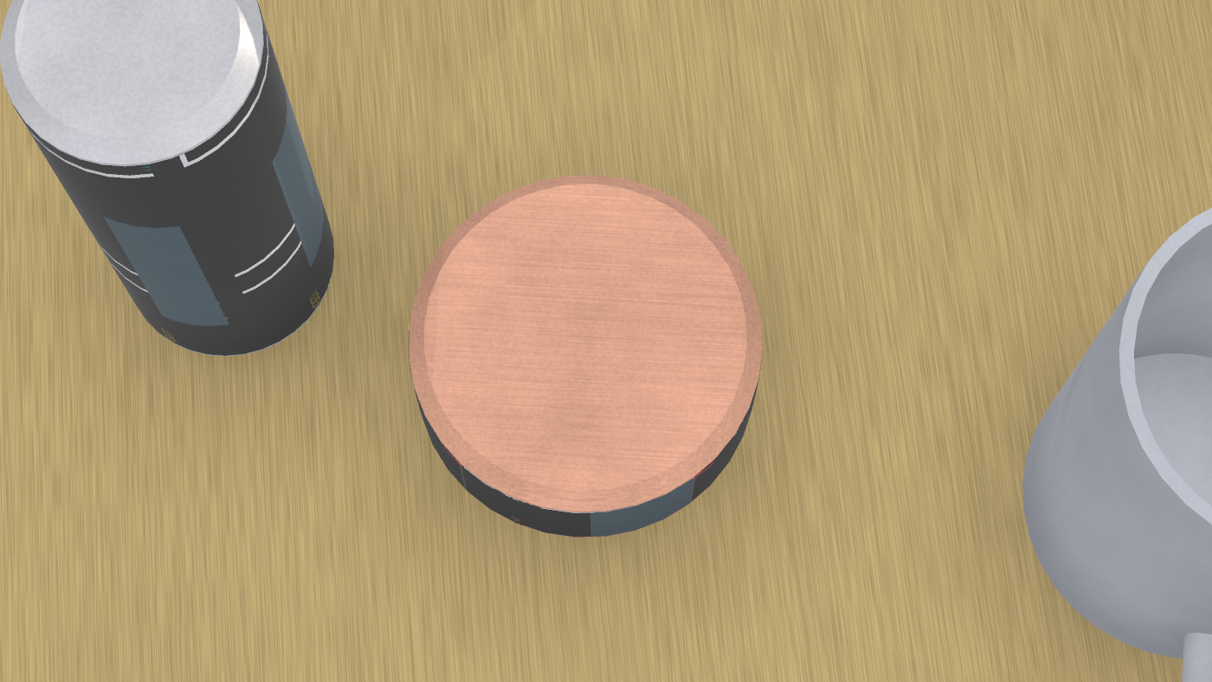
Euclidean the can at (177, 160)–the spot at pixel (300, 128) - 142 mm
line length the spot at pixel (235, 483) to the spot at pixel (840, 319) - 158 mm
range to the spot at pixel (241, 680) - 538 mm
the can at (177, 160) distance from lens - 443 mm
